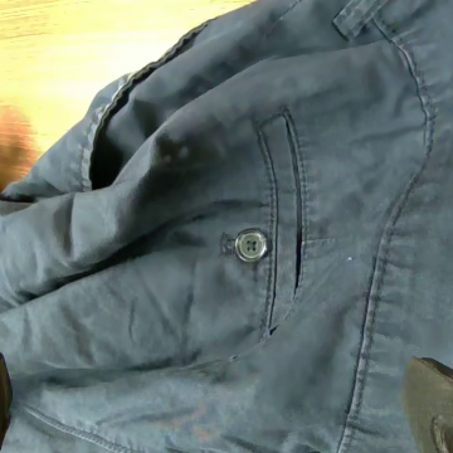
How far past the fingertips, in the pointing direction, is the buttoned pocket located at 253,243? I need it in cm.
10.8 cm
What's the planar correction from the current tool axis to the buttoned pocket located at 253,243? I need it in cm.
Right 1.8 cm, down 2.1 cm
